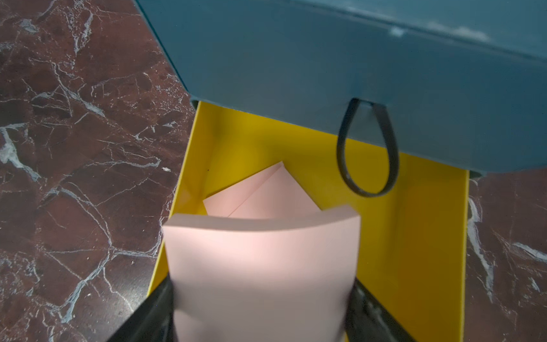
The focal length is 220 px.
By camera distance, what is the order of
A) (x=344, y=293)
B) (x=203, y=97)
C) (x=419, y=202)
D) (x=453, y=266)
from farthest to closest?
(x=419, y=202) > (x=453, y=266) > (x=203, y=97) > (x=344, y=293)

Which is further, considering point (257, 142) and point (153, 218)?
point (153, 218)

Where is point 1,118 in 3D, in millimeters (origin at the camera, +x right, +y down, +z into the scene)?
(-362, -65, 259)

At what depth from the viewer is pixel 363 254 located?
19.8 centimetres

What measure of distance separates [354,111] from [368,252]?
0.14 metres

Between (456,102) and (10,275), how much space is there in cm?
41.8

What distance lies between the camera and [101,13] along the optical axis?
300 millimetres

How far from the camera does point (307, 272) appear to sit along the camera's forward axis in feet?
0.29

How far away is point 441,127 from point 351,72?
2.12 inches

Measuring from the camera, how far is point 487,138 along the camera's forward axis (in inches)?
4.06

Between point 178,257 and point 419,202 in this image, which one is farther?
point 419,202

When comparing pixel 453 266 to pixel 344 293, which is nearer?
pixel 344 293

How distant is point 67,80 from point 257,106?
330 millimetres

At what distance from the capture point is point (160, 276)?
0.441 feet

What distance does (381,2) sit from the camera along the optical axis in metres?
0.06

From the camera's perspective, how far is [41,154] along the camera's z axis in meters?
0.26

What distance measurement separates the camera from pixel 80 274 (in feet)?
0.78

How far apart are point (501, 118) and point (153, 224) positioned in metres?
0.30

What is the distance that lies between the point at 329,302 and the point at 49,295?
0.32m

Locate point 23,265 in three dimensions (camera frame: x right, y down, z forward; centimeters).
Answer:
(-28.7, 10.1, 23.4)

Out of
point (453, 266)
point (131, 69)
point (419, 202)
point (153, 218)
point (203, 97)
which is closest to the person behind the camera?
point (203, 97)

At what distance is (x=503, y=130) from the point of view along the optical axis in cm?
9.5

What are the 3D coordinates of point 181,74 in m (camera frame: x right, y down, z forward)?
(-0.048, -0.047, 0.107)
